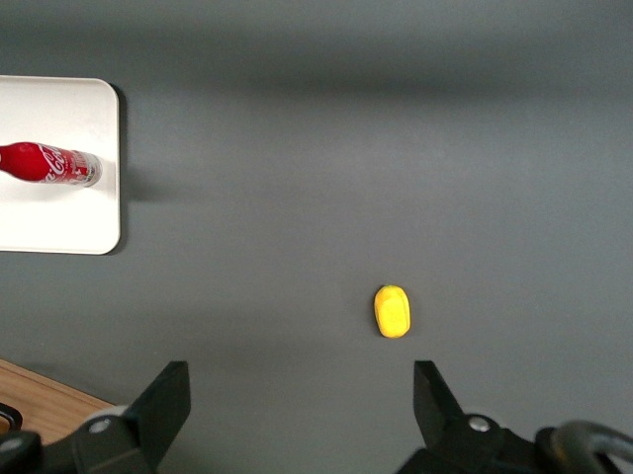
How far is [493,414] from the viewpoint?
613mm

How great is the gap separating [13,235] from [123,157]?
0.706 ft

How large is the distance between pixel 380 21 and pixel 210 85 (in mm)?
271

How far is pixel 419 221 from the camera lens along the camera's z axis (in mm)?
587

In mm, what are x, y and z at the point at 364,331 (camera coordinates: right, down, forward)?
(68, 149, 602)

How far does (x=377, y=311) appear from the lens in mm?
570

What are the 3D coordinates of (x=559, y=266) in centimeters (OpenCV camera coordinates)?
(37.3, 4.5, 59.2)

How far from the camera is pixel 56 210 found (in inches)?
23.13

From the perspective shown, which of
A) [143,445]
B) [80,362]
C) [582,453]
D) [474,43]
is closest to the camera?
[582,453]

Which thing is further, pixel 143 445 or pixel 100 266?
pixel 100 266

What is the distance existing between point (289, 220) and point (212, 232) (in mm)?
121

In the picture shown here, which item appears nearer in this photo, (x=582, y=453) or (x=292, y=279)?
(x=582, y=453)

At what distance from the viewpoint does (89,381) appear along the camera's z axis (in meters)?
0.612

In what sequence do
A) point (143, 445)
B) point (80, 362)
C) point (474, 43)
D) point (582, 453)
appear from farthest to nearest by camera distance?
1. point (80, 362)
2. point (474, 43)
3. point (143, 445)
4. point (582, 453)

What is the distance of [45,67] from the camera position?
1.872 ft

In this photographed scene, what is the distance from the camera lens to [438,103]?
57.1cm

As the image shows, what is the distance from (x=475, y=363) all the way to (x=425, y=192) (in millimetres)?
286

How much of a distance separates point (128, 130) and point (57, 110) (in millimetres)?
111

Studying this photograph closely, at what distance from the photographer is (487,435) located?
9.0 centimetres

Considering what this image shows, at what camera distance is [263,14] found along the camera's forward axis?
0.562m

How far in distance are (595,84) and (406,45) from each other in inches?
11.45

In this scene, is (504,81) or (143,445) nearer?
(143,445)

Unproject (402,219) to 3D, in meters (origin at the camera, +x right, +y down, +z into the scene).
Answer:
(0.124, -0.027, 0.587)
